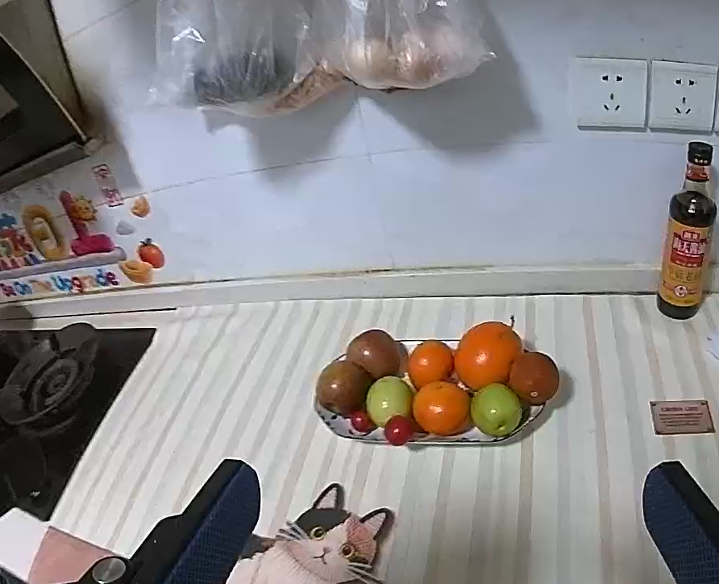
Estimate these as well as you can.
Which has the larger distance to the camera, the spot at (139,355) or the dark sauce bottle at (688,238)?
The spot at (139,355)
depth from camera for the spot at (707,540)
Roughly 6.8 cm
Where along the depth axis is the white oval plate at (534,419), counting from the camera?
Roughly 48.8 cm
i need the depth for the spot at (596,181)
Roughly 56.9 cm
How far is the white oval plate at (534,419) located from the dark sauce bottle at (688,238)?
Roughly 29.4 cm
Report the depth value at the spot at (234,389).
Roughly 68.2 cm
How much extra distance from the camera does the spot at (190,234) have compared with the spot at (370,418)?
Roughly 24.8 cm
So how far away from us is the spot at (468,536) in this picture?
Roughly 43.1 cm
